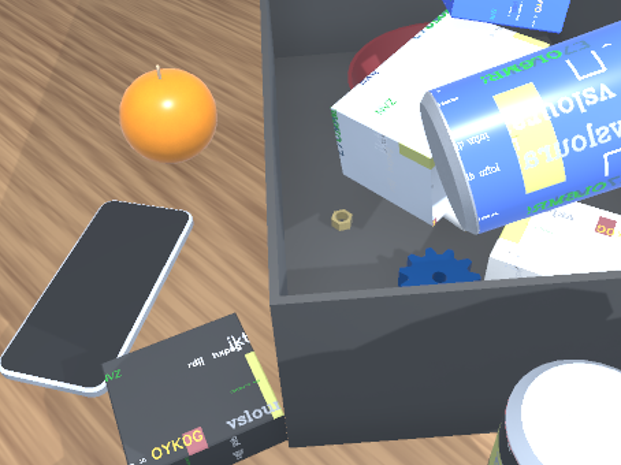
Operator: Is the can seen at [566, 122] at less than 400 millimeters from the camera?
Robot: Yes.
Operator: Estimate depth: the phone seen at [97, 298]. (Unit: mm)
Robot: 408
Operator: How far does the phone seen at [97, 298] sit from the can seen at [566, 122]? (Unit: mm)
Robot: 285
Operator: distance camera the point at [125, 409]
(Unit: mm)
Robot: 332
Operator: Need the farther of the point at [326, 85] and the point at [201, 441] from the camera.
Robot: point at [326, 85]
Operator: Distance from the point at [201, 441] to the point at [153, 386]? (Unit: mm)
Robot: 41
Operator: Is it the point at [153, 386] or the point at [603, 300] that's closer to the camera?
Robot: point at [603, 300]
